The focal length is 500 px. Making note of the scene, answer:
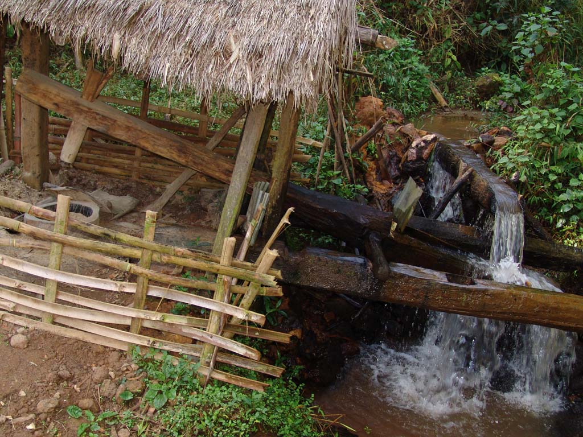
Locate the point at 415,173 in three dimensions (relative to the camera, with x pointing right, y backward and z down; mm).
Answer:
(1832, -7328, -661)

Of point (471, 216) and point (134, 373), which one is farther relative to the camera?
point (471, 216)

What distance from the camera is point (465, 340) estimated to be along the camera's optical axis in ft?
18.5

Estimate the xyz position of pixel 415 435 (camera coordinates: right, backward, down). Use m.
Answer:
(1.16, -4.64, 2.03)

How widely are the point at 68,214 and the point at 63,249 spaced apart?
1.21 feet

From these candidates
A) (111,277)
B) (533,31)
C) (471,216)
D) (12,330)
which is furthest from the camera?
(533,31)

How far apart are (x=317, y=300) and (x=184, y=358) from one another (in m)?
2.14

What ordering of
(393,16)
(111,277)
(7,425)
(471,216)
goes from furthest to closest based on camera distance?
1. (393,16)
2. (471,216)
3. (111,277)
4. (7,425)

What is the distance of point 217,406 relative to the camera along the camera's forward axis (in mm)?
3656

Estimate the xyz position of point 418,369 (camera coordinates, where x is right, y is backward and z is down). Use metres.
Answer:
(1.43, -5.57, 1.69)

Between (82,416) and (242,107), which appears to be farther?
(242,107)

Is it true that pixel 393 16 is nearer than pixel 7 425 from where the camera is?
No

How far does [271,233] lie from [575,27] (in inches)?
366

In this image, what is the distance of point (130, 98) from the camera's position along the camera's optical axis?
28.5ft

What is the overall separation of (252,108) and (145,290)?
181cm

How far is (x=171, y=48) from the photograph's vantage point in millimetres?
4062

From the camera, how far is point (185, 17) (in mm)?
4051

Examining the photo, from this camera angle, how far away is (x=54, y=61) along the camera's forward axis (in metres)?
9.71

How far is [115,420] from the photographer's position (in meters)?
3.40

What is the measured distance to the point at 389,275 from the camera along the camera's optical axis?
4.55 metres

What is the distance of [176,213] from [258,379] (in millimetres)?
2608

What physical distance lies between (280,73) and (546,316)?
10.5 ft

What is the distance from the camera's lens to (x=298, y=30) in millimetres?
3924
